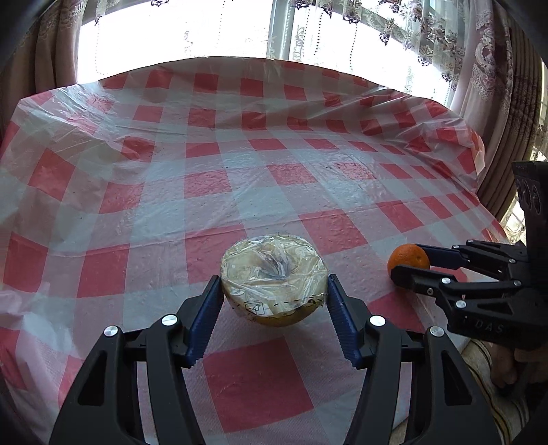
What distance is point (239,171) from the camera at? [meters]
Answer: 0.275 m.
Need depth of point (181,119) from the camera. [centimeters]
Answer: 34.9 cm.
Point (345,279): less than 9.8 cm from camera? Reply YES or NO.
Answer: NO.
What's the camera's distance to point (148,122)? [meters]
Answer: 0.306 m.
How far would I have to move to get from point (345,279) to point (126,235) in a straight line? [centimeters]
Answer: 21.2 cm.
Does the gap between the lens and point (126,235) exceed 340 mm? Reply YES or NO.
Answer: NO.
